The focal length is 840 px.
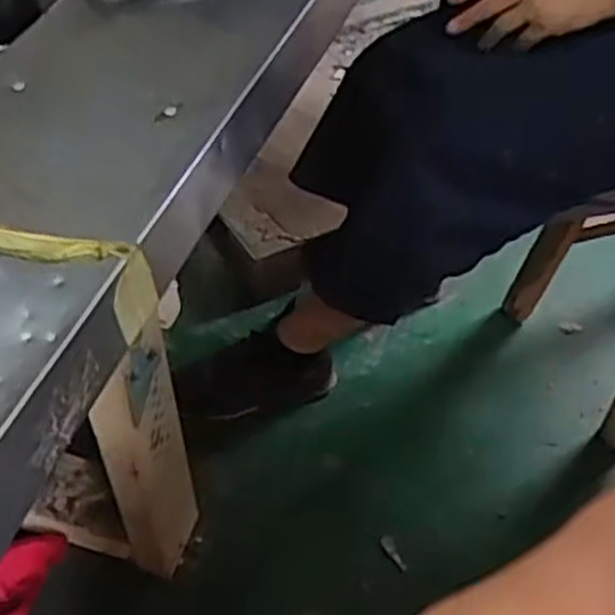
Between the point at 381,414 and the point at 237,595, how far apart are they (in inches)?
13.59

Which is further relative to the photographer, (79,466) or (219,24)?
(79,466)

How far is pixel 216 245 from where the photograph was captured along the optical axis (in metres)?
1.498

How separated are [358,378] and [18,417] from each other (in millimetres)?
930

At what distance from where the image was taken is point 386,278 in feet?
3.384

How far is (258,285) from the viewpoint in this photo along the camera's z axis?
153.4 centimetres

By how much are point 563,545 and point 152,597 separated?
0.821 m

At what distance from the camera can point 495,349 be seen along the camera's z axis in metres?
1.371

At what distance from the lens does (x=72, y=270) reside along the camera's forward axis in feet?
1.603

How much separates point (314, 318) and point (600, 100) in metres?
0.435

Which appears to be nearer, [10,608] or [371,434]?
[10,608]

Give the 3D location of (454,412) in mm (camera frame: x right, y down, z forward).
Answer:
(221, 158, 1286)

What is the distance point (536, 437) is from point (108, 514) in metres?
0.620

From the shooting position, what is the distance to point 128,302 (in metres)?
0.500

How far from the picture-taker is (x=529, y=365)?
52.84 inches

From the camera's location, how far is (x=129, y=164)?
0.591 meters

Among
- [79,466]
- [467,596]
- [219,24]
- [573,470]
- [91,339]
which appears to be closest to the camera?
[467,596]

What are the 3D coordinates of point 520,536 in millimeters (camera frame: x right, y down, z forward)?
(287, 309, 1158)

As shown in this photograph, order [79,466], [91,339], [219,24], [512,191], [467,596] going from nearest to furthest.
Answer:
[467,596], [91,339], [219,24], [512,191], [79,466]

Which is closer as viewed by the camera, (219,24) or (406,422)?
(219,24)

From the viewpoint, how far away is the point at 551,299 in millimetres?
1390

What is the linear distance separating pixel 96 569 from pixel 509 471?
1.909 ft

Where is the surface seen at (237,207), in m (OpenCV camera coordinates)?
(-0.119, -0.171, 1.432)
